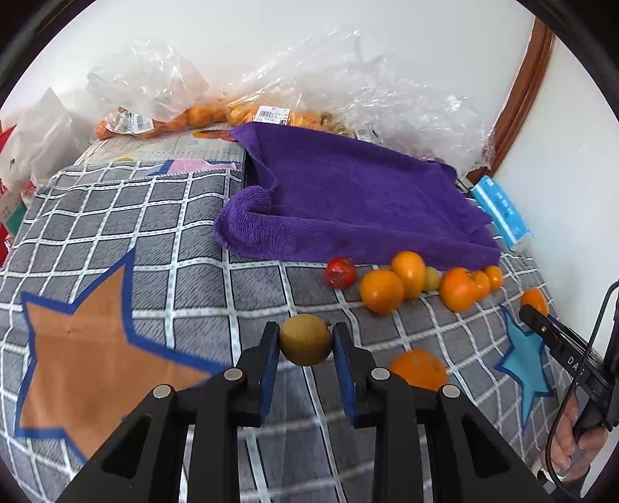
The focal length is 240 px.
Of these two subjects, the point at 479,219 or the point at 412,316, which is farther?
the point at 479,219

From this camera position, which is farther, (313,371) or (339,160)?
(339,160)

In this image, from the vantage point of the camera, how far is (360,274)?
0.641 feet

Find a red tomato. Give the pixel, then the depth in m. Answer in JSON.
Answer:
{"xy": [339, 273], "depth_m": 0.173}

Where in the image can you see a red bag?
(3, 143)

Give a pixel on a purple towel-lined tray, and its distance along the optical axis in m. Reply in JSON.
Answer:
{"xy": [359, 197], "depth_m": 0.265}

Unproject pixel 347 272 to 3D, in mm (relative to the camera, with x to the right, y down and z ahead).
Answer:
(31, 2, 173)

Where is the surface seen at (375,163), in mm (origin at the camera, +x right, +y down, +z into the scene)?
(109, -164, 333)

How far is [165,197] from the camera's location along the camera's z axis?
192 millimetres

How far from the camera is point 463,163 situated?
1.483ft

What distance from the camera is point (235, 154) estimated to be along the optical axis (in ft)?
0.89

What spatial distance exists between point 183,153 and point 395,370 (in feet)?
1.06

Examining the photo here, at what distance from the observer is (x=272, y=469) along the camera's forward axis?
9.1 centimetres

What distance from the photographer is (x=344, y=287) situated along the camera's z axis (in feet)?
0.58

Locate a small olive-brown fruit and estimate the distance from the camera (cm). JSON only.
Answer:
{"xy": [306, 344], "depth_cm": 10.3}

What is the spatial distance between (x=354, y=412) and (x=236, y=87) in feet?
1.48

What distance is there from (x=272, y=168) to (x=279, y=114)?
0.14 metres

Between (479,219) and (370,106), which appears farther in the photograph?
(370,106)

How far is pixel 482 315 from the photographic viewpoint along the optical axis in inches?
8.10

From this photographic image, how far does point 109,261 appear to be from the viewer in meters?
0.14

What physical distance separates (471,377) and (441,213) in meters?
0.23
